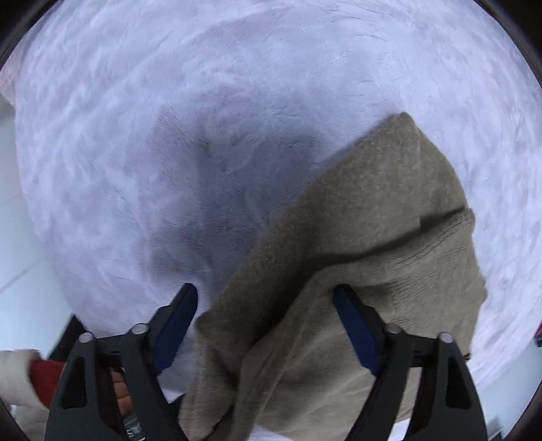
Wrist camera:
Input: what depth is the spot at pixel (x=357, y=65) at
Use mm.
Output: The depth is 90 mm.
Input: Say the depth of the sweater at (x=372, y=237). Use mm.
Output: Approximately 115 mm.
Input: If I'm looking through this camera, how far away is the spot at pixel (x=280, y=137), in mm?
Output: Approximately 111 mm.
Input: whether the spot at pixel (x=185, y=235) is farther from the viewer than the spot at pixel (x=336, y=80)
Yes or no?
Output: Yes.
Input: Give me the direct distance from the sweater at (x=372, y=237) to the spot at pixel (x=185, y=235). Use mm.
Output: That's roughly 124 mm.
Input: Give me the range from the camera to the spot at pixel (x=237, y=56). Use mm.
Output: That's 97 mm.
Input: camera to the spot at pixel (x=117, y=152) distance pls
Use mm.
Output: Around 125 mm.
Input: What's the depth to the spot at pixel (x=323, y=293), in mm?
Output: Roughly 120 mm.
